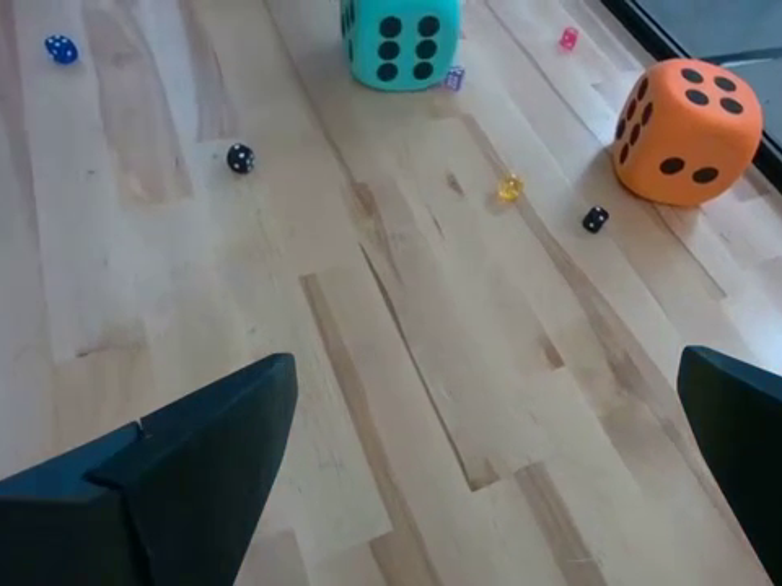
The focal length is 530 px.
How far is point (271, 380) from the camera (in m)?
0.093
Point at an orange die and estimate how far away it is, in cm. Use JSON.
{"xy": [689, 124], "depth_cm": 35.7}
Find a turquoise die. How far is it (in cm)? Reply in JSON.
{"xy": [399, 33], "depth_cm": 38.8}
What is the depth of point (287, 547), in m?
0.247
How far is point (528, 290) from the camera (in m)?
0.351
